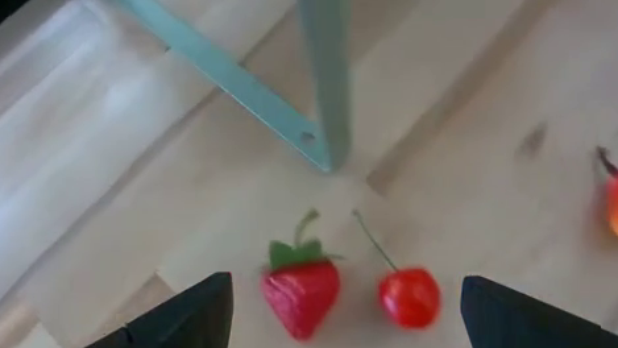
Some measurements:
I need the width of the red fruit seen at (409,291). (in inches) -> 0.9 in
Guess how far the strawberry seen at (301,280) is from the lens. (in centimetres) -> 16.1 cm
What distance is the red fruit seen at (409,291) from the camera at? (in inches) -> 6.5 in
